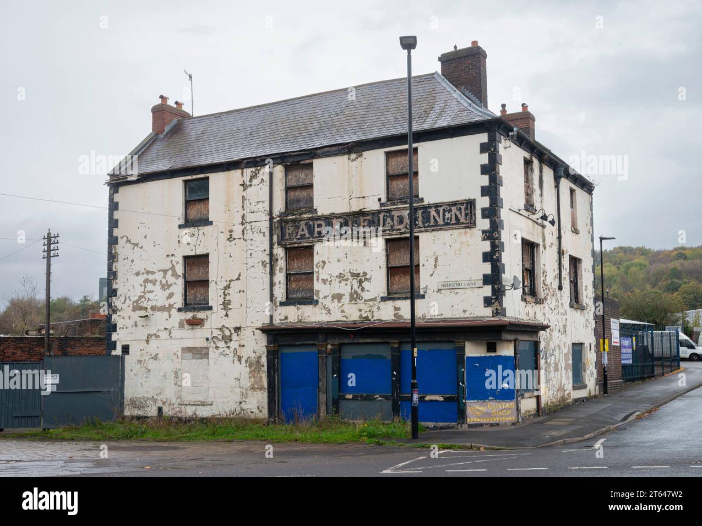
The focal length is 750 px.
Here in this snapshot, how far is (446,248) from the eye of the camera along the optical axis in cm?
2209

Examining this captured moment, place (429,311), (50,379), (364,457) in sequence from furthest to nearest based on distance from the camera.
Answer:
(50,379) > (429,311) > (364,457)

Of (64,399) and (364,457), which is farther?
(64,399)

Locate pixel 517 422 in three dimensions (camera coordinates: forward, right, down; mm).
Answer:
(21210, 4745, 4549)

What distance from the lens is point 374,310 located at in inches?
902

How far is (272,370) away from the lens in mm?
24145

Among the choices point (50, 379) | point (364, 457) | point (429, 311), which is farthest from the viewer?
point (50, 379)

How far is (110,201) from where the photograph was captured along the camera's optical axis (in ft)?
92.3

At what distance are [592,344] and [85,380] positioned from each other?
1944 cm

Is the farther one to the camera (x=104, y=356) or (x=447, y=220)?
(x=104, y=356)

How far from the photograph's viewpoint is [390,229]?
75.1ft

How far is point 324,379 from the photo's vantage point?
76.6ft

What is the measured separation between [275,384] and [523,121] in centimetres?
1228

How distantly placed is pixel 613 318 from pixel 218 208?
18.1m

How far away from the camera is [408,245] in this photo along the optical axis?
22.9 metres

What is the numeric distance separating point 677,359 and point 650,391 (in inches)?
657

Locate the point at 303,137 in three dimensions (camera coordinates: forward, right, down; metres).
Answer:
(25.35, -1.63, -4.27)

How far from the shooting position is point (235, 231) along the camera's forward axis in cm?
2548

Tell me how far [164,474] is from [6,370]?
15018mm

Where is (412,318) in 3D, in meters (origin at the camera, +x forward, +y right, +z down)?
(18.92, 1.56, 1.40)

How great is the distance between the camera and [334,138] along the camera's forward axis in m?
24.4

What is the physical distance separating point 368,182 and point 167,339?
30.1 ft

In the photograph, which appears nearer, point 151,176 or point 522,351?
point 522,351
